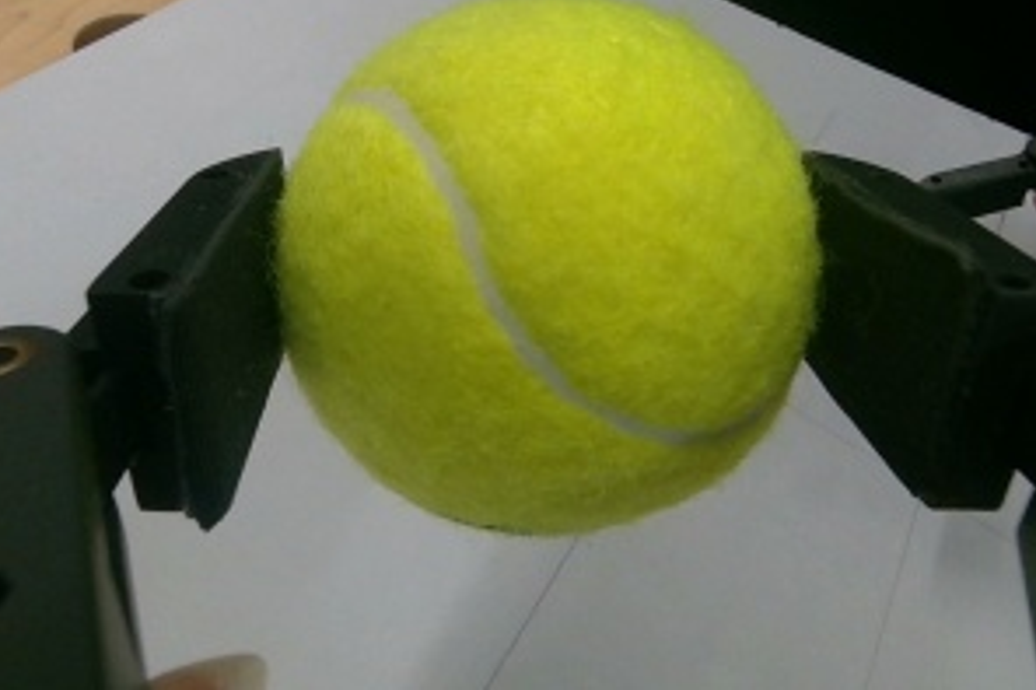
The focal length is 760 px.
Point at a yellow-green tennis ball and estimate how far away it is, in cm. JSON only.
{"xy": [547, 250], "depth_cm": 7.8}
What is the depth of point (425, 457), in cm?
9.0
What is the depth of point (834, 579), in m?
0.24
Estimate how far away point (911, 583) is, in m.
0.24
